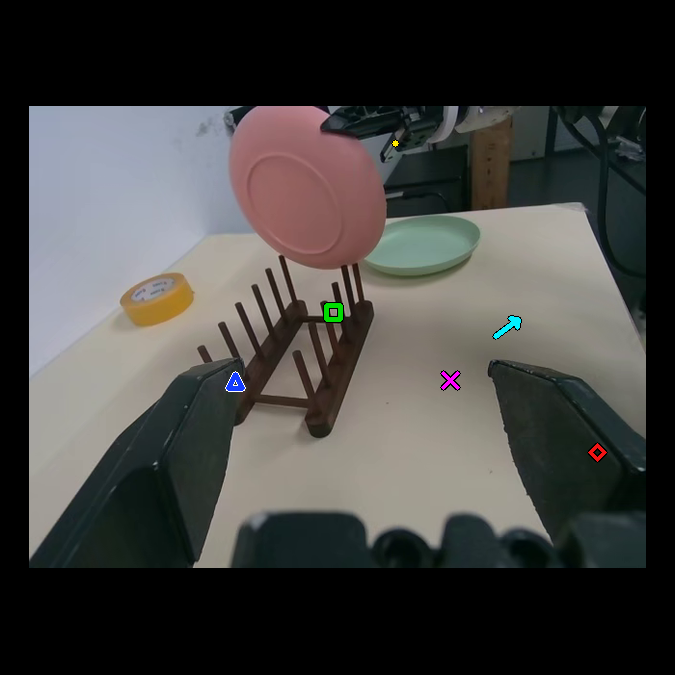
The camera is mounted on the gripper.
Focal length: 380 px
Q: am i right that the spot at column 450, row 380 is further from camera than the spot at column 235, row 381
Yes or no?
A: Yes.
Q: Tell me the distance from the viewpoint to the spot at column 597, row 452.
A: 2.5 inches.
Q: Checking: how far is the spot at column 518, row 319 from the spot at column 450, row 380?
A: 4.7 inches.
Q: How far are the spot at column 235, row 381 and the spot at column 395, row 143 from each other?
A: 12.1 inches.
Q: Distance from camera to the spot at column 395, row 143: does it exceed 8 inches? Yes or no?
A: Yes.
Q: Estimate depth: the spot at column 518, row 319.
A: 16.4 inches.
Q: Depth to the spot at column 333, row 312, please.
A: 19.9 inches.
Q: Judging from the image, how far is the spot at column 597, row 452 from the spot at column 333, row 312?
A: 17.6 inches.
